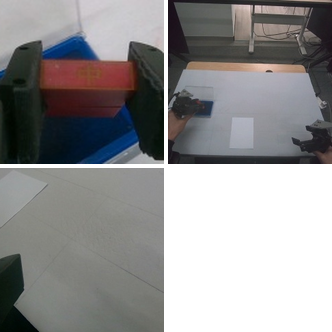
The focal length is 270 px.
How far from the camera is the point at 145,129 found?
9.1 cm

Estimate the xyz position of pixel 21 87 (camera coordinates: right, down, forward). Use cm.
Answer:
(-1.8, 0.1, 7.9)

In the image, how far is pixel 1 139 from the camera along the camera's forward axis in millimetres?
64

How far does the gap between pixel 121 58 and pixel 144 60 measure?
11.2 cm

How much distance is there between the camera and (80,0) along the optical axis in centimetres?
22.9

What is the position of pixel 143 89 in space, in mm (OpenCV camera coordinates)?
(21, 3, 94)

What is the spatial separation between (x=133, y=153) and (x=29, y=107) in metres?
0.11

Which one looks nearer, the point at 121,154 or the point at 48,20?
the point at 121,154

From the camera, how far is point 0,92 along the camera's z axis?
0.08 meters

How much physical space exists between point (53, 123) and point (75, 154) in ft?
0.08

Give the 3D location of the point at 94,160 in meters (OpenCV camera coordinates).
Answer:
(0.007, 0.045, 0.156)

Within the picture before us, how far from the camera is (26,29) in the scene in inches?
8.32

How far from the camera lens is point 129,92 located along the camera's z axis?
9.9 cm

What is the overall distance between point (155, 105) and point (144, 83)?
11mm

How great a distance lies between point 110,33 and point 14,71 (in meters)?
0.14

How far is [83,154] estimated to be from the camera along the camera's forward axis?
6.20 inches

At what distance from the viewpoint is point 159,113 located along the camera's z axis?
82 millimetres

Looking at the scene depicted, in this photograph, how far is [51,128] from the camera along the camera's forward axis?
0.16 meters
